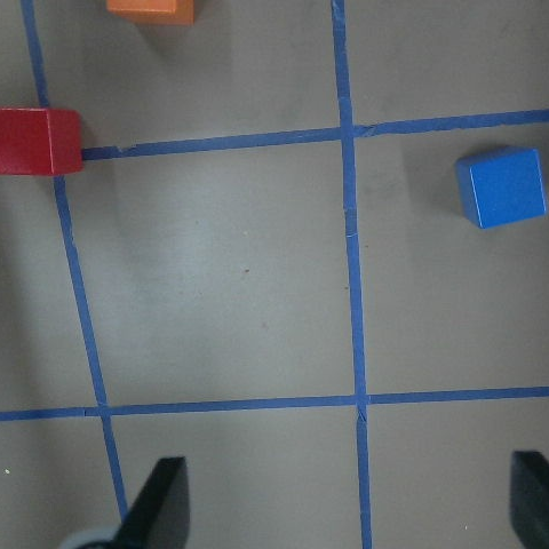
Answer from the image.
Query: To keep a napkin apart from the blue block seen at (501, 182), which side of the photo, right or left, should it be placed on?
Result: left
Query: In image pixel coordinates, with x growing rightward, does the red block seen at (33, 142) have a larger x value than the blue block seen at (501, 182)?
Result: no
